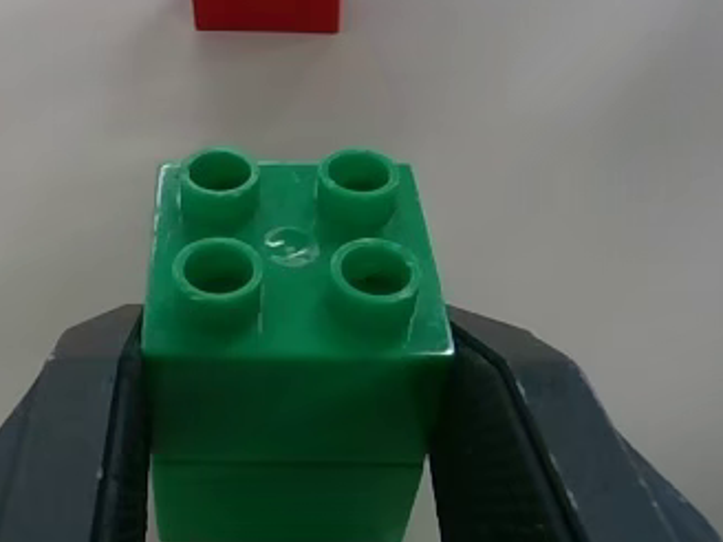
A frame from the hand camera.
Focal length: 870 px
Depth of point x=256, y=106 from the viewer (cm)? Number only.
17.4
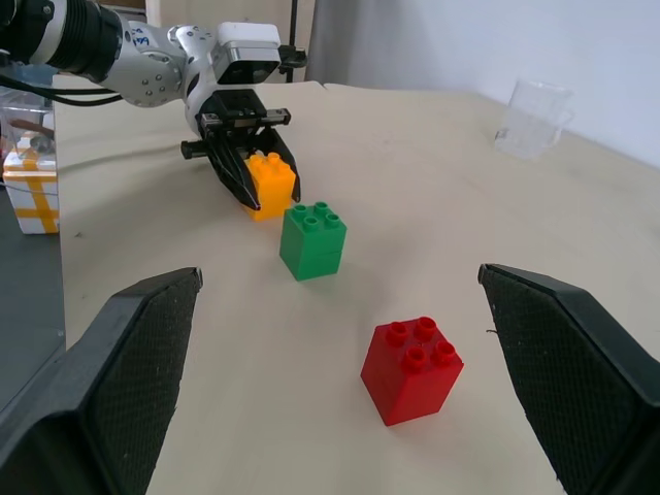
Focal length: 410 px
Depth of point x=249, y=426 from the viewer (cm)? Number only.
18.0
